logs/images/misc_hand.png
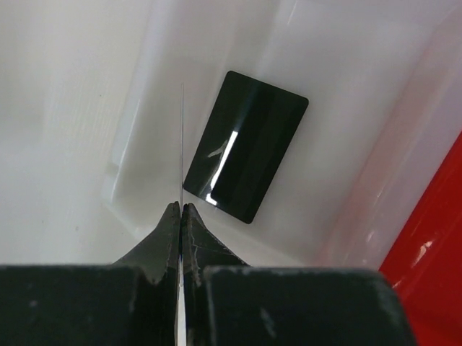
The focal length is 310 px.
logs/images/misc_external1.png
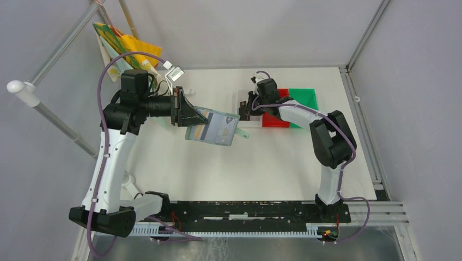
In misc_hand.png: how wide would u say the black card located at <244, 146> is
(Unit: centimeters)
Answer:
5.4
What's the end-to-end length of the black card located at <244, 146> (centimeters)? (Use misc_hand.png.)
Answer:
8.6
